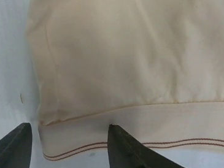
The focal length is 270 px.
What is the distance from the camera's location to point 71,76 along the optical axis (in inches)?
5.40

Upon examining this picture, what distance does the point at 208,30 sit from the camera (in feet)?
0.458

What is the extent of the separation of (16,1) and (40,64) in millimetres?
32

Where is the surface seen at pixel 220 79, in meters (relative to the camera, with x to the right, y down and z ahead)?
(0.058, -0.002, 0.153)

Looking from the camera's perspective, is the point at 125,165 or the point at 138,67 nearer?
the point at 125,165

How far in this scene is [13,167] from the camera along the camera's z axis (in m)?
0.096

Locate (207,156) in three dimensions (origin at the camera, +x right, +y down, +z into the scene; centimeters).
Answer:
(6.1, 4.7, 17.9)

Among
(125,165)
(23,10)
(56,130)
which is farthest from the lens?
(56,130)

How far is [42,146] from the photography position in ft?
0.513

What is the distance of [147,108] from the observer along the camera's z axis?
15.3 centimetres

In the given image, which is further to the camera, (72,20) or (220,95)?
(220,95)

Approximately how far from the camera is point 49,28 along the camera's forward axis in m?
0.126

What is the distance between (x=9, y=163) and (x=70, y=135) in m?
0.064

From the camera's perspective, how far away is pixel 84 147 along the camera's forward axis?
162 mm

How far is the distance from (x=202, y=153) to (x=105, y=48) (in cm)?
9.7

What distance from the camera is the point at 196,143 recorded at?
173mm

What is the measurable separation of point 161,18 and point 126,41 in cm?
2.0

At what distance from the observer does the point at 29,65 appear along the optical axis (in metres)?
0.135

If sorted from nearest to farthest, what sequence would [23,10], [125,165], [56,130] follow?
[125,165], [23,10], [56,130]

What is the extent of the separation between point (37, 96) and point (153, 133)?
72 millimetres

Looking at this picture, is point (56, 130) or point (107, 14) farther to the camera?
point (56, 130)

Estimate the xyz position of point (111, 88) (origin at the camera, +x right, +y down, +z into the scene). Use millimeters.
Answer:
(-1, 3, 144)

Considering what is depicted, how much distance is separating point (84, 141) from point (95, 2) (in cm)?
8.1
